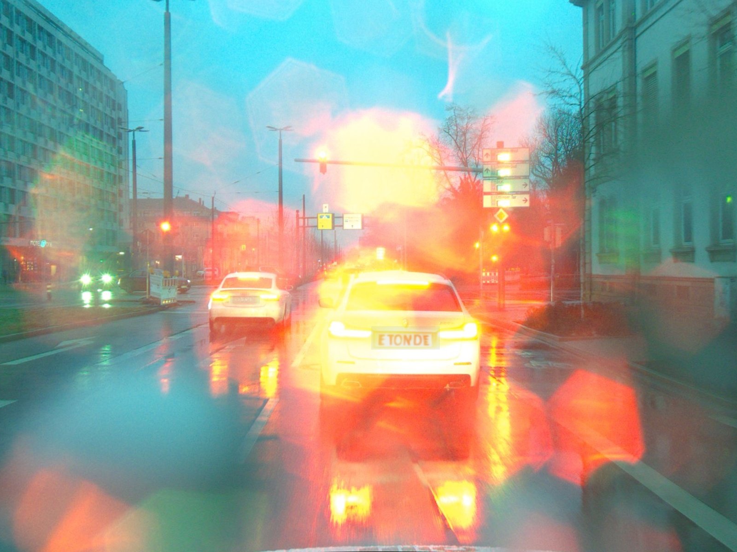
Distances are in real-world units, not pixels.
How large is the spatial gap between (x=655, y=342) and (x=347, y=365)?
29.4 ft

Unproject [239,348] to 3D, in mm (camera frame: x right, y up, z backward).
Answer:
(-2986, -1614, -17281)

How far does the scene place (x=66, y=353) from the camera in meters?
13.6

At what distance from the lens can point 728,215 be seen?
66.3 ft

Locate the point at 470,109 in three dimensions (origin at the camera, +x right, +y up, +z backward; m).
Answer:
(3.90, 6.07, -28.38)

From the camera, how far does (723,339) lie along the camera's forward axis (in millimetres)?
10051

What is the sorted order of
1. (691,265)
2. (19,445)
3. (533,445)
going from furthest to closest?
(533,445) → (691,265) → (19,445)

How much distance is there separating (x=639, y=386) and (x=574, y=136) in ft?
63.1

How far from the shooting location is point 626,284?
26498 mm

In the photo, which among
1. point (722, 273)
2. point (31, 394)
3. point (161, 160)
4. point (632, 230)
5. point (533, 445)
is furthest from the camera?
point (161, 160)

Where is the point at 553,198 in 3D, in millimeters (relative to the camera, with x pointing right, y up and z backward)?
(7051, 2823, -28213)

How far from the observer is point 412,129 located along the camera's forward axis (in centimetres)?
2866

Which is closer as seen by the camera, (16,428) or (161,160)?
(16,428)

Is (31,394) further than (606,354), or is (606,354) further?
(606,354)

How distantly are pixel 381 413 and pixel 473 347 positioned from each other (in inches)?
45.0

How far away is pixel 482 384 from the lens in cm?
761

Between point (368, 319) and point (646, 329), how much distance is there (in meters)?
10.6

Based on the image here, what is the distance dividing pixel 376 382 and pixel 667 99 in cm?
1926

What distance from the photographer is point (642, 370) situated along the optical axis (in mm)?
11287

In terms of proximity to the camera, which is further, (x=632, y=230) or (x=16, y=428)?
(x=632, y=230)

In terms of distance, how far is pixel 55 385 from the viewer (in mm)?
9794

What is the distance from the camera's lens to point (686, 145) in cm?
2177

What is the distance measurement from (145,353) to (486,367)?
311 inches
